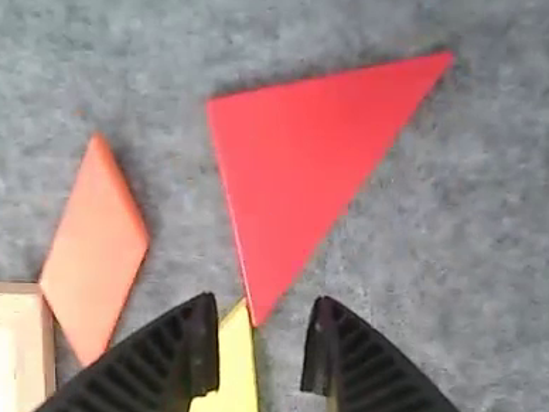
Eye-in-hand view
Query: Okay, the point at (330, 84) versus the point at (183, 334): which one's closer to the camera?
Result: The point at (183, 334)
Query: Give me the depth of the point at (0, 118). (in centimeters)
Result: About 18.2 centimeters
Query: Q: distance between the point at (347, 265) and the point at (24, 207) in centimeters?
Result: About 9.7 centimeters
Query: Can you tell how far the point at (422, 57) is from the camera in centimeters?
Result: About 17.4 centimeters
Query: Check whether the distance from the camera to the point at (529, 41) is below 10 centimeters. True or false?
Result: False
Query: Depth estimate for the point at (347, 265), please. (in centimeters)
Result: About 19.2 centimeters
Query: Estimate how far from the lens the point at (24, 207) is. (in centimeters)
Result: About 18.8 centimeters
